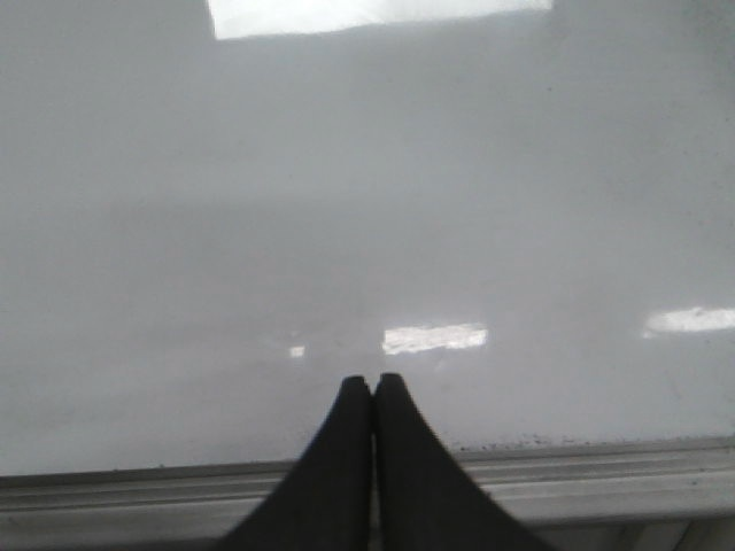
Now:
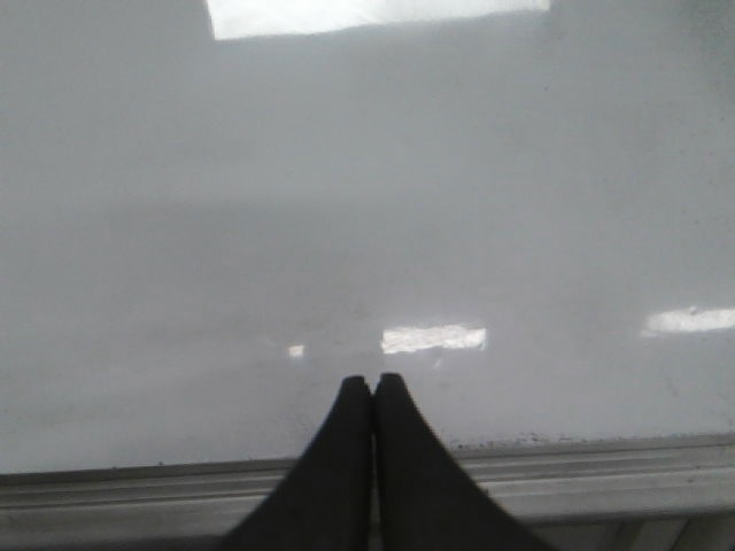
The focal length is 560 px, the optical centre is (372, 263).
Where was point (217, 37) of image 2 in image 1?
[219, 37]
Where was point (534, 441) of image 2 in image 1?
[537, 443]
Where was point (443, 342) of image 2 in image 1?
[446, 344]
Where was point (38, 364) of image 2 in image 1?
[39, 365]
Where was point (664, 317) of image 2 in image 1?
[668, 319]
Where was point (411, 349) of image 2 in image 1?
[413, 350]
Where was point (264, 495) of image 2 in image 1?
[263, 497]
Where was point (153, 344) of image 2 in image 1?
[154, 346]
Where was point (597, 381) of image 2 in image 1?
[600, 383]
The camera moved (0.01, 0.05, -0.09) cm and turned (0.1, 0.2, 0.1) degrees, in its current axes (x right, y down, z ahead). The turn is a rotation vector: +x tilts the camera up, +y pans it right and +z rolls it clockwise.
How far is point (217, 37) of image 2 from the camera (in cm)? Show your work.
Same point in image 1: (219, 37)
Lens distortion: small
Without the rotation = (219, 37) rotated by (-0.1, -0.2, -0.1) degrees = (217, 38)
Parallax in y = 38 - 37 = 1 px, too small to triangulate
Estimated depth ≈ 17.9 cm
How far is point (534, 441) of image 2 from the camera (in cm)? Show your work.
Same point in image 1: (537, 443)
Lens distortion: small
Without the rotation = (537, 443) rotated by (-0.1, -0.2, -0.1) degrees = (535, 444)
Parallax in y = 444 - 441 = 3 px, too small to triangulate
Estimated depth ≈ 16.8 cm
